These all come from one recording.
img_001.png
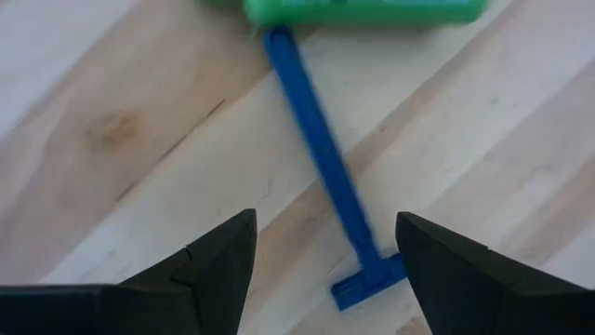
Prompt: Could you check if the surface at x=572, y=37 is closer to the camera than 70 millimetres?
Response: no

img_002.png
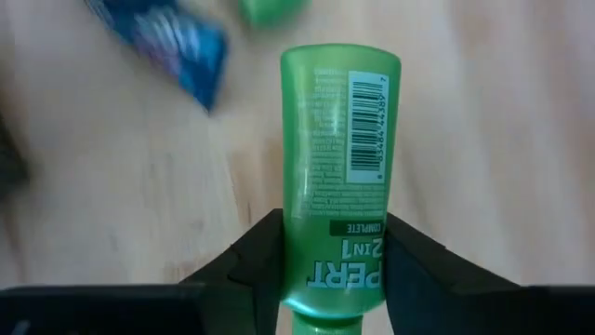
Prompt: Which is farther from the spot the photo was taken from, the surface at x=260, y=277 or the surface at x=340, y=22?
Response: the surface at x=340, y=22

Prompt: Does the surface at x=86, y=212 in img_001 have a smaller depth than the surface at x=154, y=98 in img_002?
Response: yes

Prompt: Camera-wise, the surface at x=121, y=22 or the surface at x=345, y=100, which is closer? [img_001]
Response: the surface at x=121, y=22

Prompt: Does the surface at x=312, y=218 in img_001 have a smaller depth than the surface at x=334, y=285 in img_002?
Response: no

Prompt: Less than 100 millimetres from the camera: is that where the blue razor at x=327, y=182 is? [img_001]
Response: no

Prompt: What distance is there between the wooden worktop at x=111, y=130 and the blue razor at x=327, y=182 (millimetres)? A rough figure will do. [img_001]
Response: 82 millimetres

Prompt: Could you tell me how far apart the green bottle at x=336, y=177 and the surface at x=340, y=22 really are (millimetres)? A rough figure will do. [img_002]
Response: 110 millimetres

